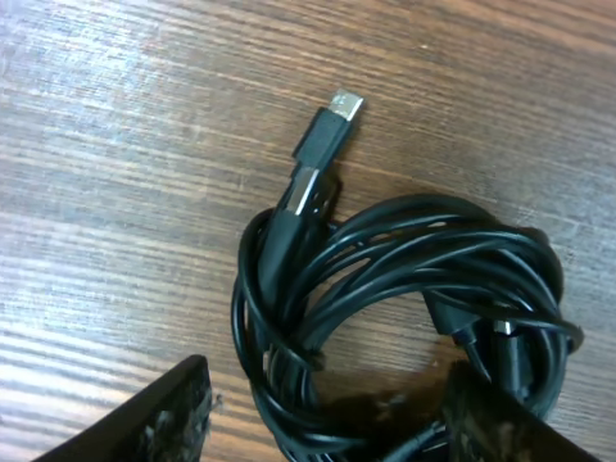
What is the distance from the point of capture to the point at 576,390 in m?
0.136

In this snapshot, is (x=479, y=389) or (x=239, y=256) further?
(x=239, y=256)

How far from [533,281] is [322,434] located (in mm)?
71

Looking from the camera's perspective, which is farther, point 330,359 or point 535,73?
point 330,359

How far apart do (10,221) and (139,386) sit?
6.2cm

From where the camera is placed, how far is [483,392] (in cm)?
7.4

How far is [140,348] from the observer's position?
0.133 metres

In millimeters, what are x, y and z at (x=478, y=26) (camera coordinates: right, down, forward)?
(46, -55, 109)

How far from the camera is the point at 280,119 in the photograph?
4.53 inches

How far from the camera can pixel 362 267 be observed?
0.359ft

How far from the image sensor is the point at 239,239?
0.406ft

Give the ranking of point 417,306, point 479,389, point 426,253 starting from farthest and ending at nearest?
point 417,306 → point 426,253 → point 479,389

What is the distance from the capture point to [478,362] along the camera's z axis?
0.113 m

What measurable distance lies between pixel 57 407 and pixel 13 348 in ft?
0.077

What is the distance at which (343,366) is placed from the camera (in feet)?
0.439

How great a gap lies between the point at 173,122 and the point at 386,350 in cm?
9.4

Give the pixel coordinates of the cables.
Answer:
[398,308]

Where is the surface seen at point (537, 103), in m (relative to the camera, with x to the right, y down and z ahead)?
(0.065, -0.036, 0.113)
